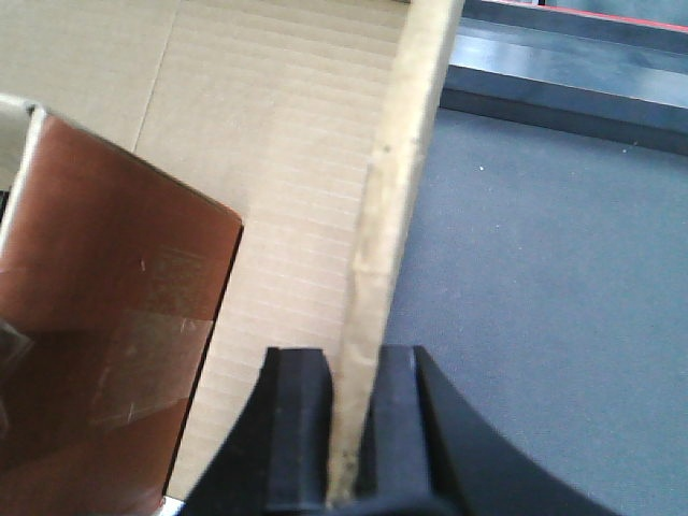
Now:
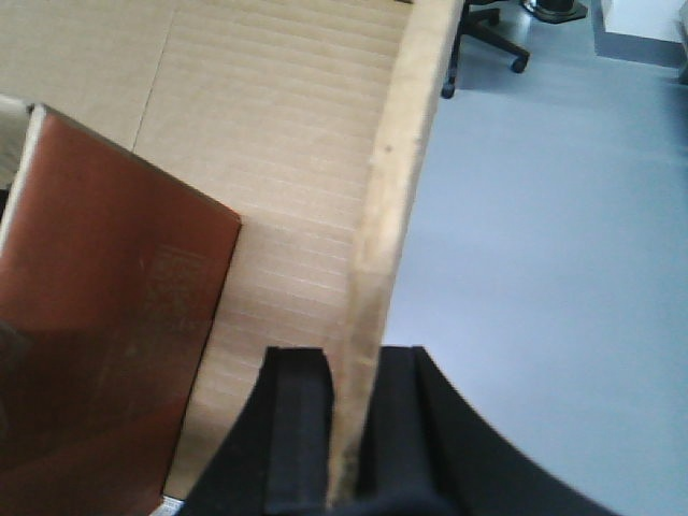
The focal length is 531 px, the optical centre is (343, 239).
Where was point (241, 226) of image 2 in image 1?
[242, 227]
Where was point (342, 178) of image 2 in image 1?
[342, 179]
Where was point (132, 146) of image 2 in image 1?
[133, 148]
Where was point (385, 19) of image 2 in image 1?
[385, 19]
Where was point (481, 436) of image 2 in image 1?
on the gripper
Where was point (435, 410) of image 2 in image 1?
on the gripper
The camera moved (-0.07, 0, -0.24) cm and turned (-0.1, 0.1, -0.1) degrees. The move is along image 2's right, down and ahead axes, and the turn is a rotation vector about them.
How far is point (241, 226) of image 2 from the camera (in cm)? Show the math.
Same point in image 1: (242, 227)
Lens distortion: small
With the camera's turn undone = (242, 227) rotated by (0.1, -0.1, 0.1) degrees = (241, 226)
Disparity in x = 241 − 241 = 0 px, too small to triangulate
Estimated depth ≈ 27.1 cm
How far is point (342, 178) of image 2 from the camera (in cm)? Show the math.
Same point in image 1: (342, 179)
Lens distortion: small
With the camera's turn undone = (342, 179) rotated by (0.1, -0.1, 0.1) degrees = (341, 178)
Disparity in x = 341 − 342 = -1 px, too small to triangulate
Estimated depth ≈ 27.9 cm
